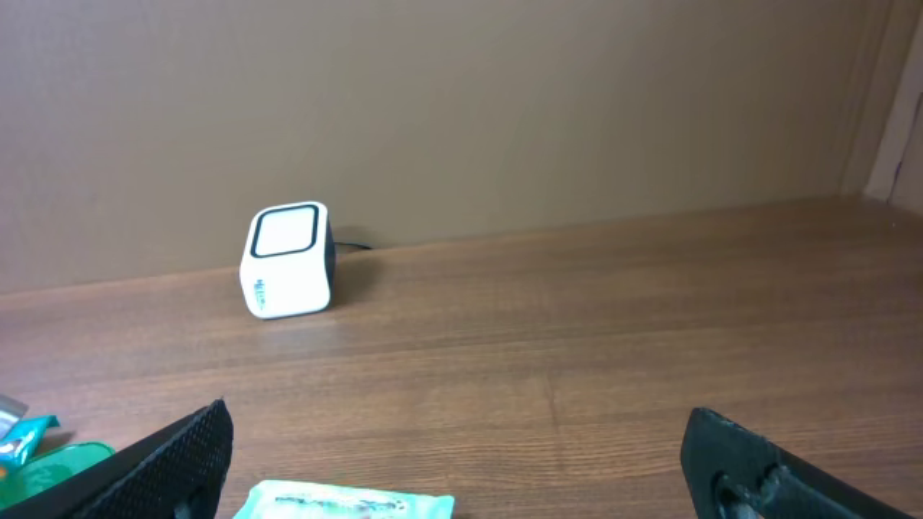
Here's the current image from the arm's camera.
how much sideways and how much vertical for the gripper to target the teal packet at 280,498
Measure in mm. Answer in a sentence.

Move 103 mm to the left and 167 mm down.

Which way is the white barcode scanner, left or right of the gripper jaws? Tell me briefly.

Confirmed: left.

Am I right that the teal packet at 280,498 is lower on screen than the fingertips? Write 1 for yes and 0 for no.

1.

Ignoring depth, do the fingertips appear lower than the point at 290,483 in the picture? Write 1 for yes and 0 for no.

0.

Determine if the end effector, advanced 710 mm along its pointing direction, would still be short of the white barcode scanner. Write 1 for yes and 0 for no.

0

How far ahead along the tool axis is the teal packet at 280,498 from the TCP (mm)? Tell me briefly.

114 mm more.

